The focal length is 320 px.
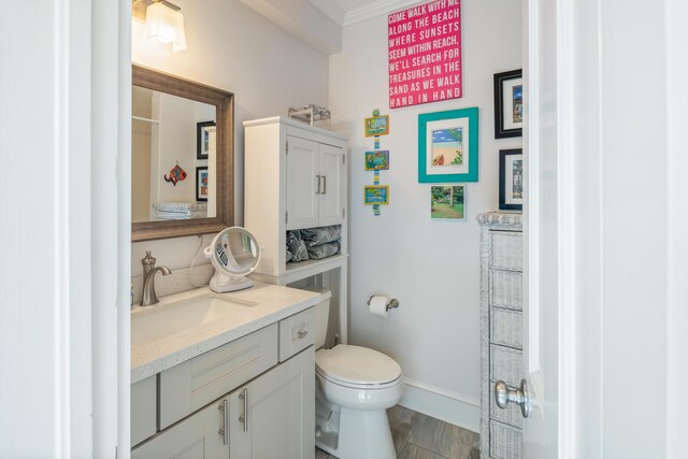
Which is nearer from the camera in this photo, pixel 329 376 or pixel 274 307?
pixel 274 307

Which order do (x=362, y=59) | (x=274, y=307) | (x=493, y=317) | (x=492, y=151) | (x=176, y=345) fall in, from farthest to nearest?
(x=362, y=59) → (x=492, y=151) → (x=493, y=317) → (x=274, y=307) → (x=176, y=345)

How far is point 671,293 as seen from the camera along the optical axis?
0.67 feet

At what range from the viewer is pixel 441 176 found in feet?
6.69

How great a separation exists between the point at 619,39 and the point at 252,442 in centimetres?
140

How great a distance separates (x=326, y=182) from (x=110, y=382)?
5.52 ft

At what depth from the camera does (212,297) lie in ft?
4.86

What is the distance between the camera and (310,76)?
2.29 metres

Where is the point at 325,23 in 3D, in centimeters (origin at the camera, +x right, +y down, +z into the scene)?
(-13, -141, 221)

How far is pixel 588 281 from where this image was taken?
1.05 ft

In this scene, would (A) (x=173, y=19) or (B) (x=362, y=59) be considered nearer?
(A) (x=173, y=19)

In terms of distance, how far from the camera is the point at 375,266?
2324 mm

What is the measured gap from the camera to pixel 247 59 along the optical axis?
1.84 m

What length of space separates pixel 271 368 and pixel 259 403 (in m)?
0.12

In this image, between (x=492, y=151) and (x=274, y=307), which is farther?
(x=492, y=151)

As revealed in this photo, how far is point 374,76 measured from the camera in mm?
2270

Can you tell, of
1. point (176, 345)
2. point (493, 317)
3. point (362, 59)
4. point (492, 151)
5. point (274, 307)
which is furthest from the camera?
point (362, 59)

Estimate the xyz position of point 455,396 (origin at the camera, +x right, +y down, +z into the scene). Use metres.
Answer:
(0.69, 1.04, 2.01)

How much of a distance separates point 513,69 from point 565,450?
1974 millimetres

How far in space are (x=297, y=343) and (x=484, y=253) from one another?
99cm

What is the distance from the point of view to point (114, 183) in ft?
1.38

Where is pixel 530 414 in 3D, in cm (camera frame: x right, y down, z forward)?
(36, 35, 62)

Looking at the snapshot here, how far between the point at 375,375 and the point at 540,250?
1.33m
